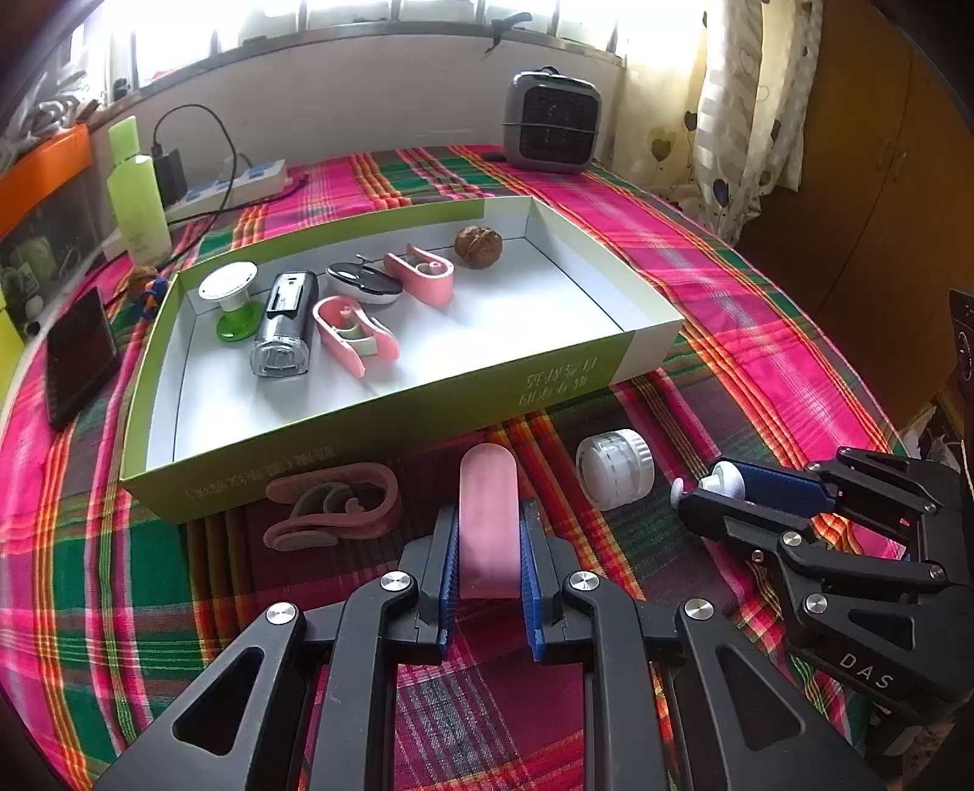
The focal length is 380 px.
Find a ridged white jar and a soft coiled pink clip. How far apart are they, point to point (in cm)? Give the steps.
Ridged white jar: at (615, 469), depth ≈ 11.7 cm
Soft coiled pink clip: at (332, 505), depth ≈ 11.3 cm
Gap in the image plane ≈ 9.3 cm
Depth gap = 11.7 − 11.3 = 0.4 cm
Distance = √(gap in the image plane² + depth gap²) = √(9.3² + 0.4²) = 9.3 cm
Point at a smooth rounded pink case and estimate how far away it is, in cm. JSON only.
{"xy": [489, 518], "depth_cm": 10.4}
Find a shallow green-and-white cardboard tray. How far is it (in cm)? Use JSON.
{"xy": [427, 420], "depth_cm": 12.7}
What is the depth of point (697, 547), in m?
0.126
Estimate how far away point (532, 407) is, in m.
0.152
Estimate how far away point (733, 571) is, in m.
0.119
